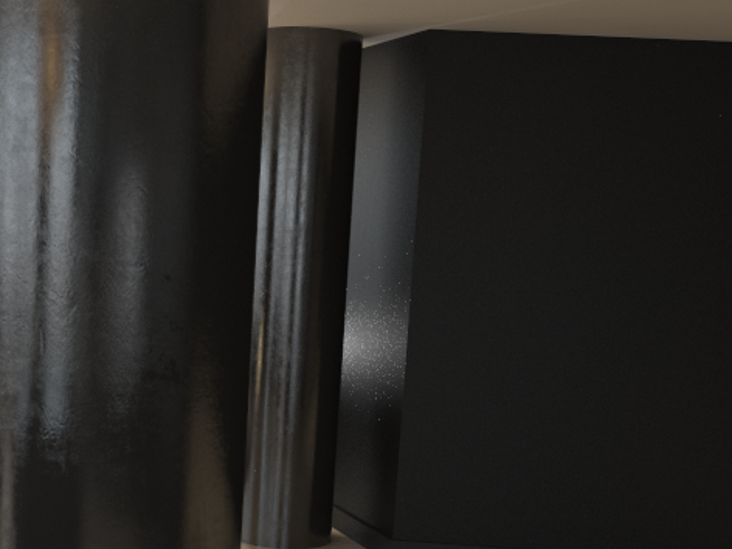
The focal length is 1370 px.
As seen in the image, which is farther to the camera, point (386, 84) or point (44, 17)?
point (386, 84)

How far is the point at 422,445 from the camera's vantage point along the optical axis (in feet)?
23.5

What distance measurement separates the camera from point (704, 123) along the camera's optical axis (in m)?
7.11

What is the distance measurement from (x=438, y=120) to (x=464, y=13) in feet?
2.22

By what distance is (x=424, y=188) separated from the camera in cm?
713

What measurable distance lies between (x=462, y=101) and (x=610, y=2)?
3.75ft

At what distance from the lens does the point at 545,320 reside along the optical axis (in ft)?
23.4

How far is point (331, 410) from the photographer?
292 inches

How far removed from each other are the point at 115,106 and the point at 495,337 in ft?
13.4

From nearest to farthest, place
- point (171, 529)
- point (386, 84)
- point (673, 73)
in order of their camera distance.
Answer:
1. point (171, 529)
2. point (673, 73)
3. point (386, 84)

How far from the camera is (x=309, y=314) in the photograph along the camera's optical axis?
729cm

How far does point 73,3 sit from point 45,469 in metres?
1.10

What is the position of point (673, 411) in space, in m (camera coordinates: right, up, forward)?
(1.58, -0.71, 7.15)

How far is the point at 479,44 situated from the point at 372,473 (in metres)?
2.30

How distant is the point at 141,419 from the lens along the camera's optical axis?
340 centimetres

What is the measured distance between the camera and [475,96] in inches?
280

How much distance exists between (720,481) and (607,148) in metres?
1.80

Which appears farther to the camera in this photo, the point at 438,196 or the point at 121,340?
the point at 438,196

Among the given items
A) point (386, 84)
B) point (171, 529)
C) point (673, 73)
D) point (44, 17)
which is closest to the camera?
point (44, 17)

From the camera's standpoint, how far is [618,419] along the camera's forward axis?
282 inches

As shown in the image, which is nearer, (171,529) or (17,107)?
(17,107)

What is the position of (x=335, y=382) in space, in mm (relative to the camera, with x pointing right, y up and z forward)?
(-163, -584, 7444)

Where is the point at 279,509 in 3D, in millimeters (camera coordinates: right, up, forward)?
(-461, -1264, 7307)
